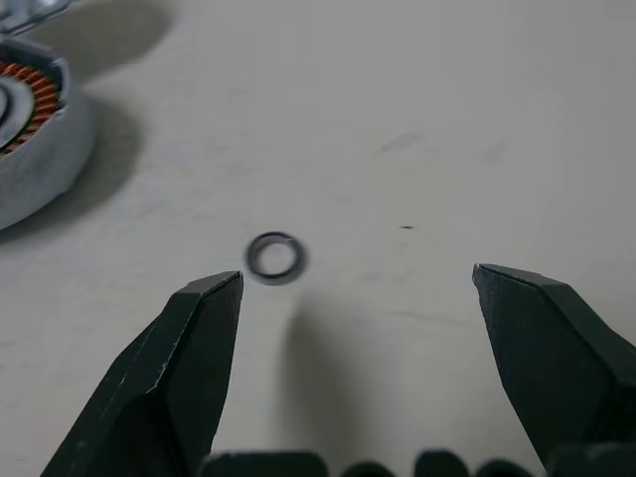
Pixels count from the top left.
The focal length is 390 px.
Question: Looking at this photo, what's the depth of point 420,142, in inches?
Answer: 6.5 inches

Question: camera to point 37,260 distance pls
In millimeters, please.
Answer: 140 millimeters

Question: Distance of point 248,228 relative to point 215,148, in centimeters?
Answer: 4.4 centimeters

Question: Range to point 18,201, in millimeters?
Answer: 136 millimeters

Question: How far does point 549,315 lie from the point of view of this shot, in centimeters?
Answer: 7.2 centimeters

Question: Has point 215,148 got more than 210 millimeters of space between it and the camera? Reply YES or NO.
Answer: NO

